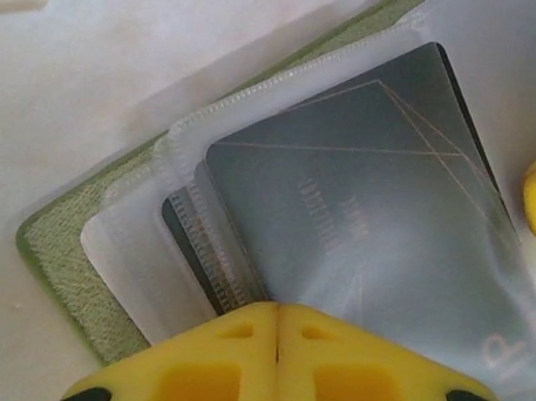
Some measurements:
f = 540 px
Question: What distance lies between the black VIP credit card located at x=366, y=213 and the tips of the gripper? Roughly is fine.
Answer: 3 centimeters

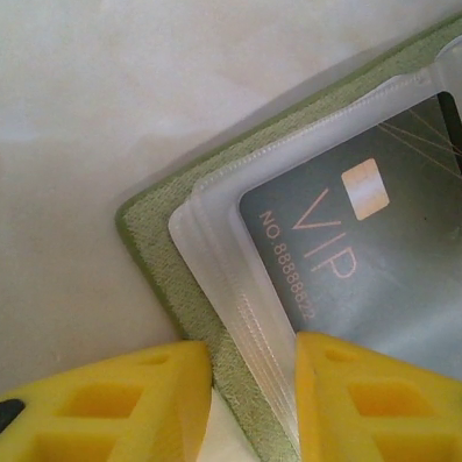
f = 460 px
Question: What distance lies between the black VIP card located at x=368, y=235 and the tips of the gripper? Roughly is fine.
Answer: 4 centimeters

